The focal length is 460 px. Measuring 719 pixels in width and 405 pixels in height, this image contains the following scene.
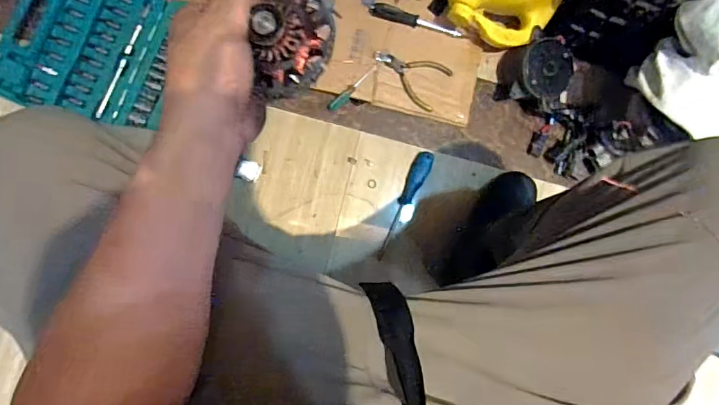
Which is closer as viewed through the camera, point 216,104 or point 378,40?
point 216,104

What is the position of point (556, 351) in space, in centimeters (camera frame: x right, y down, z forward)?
(17.1, 12.9, 39.7)

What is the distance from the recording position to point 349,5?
2.580 ft

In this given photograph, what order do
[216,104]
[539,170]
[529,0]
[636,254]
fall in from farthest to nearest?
[539,170] → [529,0] → [636,254] → [216,104]

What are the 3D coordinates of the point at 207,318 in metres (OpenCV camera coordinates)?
(-0.109, 0.083, 0.338)

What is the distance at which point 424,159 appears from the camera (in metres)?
0.791

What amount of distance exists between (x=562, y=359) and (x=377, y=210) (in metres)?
0.441

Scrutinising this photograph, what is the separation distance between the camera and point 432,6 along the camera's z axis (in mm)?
800

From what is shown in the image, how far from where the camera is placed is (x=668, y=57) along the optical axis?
2.166ft

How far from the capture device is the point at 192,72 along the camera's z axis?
0.278 metres

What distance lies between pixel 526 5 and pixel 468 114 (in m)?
0.196

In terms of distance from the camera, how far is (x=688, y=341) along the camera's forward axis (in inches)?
13.82

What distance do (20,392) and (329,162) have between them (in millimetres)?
553

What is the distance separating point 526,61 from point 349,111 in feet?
1.005

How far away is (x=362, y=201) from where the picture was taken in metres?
0.792

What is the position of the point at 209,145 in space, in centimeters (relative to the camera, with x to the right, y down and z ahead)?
(-9.5, -3.6, 29.5)

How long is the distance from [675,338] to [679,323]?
13 millimetres

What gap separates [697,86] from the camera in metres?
0.632

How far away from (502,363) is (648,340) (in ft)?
0.388

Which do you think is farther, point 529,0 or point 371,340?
point 529,0

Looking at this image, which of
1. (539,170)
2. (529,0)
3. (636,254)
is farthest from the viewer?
(539,170)

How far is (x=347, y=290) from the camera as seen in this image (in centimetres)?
40.0

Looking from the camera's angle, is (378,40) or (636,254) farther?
(378,40)
